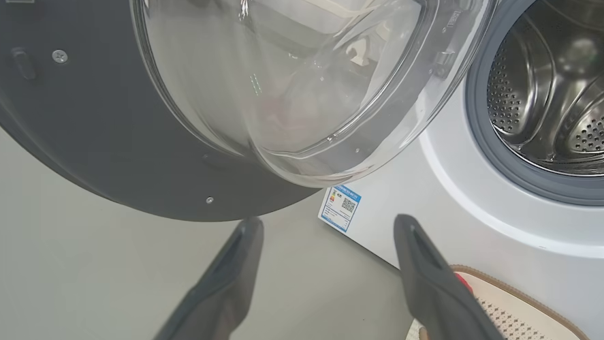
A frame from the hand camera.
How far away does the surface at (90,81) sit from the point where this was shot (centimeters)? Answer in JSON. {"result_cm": 21.7}
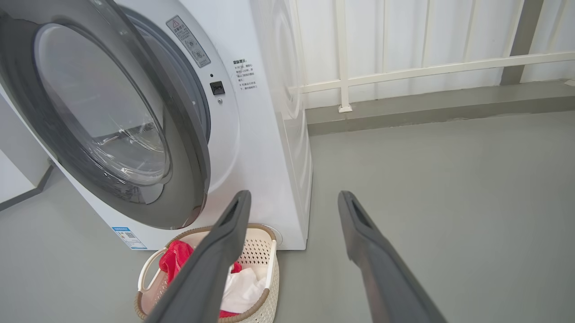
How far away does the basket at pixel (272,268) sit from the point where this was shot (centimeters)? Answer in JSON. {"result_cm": 45.0}
